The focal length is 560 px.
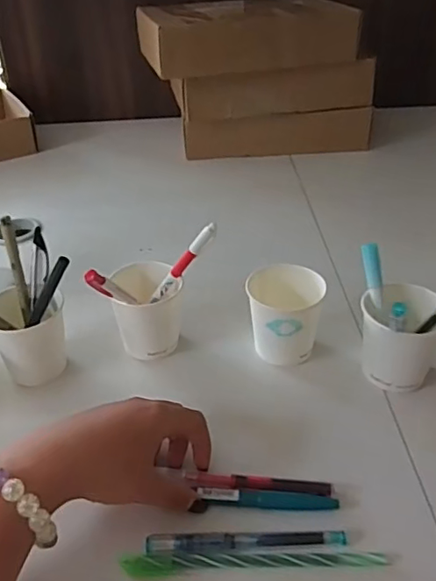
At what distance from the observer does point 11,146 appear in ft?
3.01

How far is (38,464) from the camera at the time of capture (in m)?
0.33

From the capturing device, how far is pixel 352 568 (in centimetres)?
36.4

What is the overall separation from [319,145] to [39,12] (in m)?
0.54

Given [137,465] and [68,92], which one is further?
[68,92]

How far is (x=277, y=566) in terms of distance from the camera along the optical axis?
36.5 cm

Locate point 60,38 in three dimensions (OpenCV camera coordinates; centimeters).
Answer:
(-28.3, -45.4, 96.7)

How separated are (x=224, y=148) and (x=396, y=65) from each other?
41.8 cm

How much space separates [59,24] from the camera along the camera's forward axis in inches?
37.57

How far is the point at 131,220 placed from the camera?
725mm

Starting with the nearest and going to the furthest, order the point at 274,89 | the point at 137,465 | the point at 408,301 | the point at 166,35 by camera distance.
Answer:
1. the point at 137,465
2. the point at 408,301
3. the point at 166,35
4. the point at 274,89

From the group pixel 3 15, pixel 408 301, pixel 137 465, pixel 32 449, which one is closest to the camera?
pixel 32 449

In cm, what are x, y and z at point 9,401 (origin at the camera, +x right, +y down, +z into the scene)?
(-18.9, 10.1, 50.0)

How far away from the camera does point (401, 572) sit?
14.25 inches

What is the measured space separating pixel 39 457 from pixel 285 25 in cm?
67.7

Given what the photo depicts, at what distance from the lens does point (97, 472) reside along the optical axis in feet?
1.14

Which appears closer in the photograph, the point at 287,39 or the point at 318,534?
the point at 318,534

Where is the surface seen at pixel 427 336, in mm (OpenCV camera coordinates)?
(172, 37, 473)

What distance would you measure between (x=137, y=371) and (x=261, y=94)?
0.49m

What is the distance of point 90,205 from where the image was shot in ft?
2.48

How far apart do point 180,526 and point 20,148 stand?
0.75 meters

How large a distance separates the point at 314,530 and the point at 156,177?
1.942 feet

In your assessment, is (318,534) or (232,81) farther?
(232,81)
